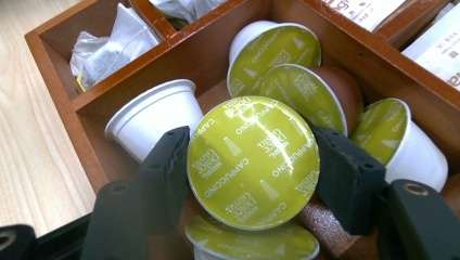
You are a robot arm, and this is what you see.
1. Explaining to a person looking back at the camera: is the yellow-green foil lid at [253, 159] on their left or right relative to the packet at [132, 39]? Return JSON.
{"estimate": "left"}
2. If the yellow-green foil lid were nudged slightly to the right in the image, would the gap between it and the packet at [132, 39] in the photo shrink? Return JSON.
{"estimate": "no"}
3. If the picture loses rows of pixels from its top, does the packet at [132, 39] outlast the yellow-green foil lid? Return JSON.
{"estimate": "no"}
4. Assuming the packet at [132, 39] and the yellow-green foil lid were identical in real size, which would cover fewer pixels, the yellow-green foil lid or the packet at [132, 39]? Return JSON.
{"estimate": "the packet"}
